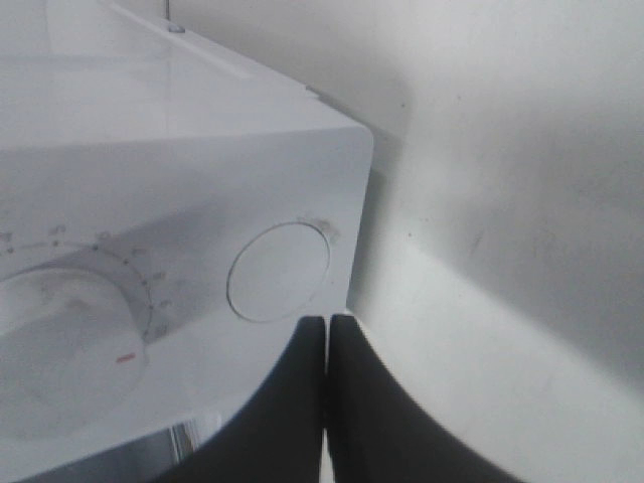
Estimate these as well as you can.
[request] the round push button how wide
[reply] Approximately 3.5 cm.
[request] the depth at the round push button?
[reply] I'd say 15.2 cm.
